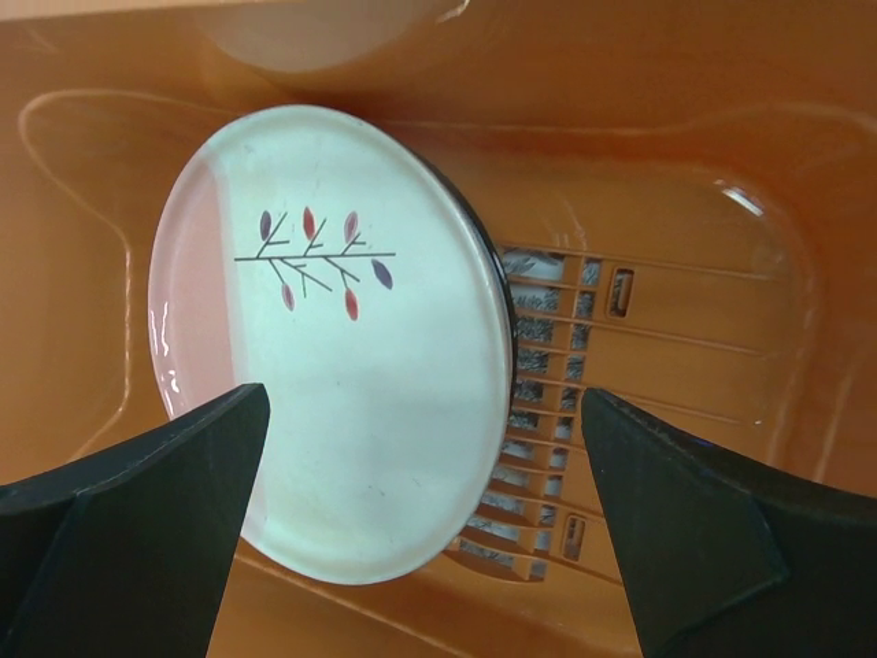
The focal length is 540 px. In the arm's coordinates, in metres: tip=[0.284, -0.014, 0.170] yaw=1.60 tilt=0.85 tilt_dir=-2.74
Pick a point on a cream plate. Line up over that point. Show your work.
Cream plate: at (321, 273)
Going straight down, the gripper lands at: (474, 372)
Gap right in the image ≈ -0.072 m
Gap up in the image ≈ 0.035 m
Image right, in the arm's axes = (cos(yaw), sin(yaw)) = (cos(1.60), sin(1.60)) = (-0.029, 1.000)
Image up, in the arm's axes = (-sin(yaw), cos(yaw)) = (-1.000, -0.029)
Move = gap right × image right + gap up × image up = -0.072 × (-0.029, 1.000) + 0.035 × (-1.000, -0.029) = (-0.033, -0.073) m
New position = tip + move = (0.284, -0.014) + (-0.033, -0.073) = (0.251, -0.087) m
Length of the move = √((-0.033)² + (-0.073)²) = 0.080 m
Lined up to begin with (within 0.02 m)? 0.080 ≥ 0.02, so no
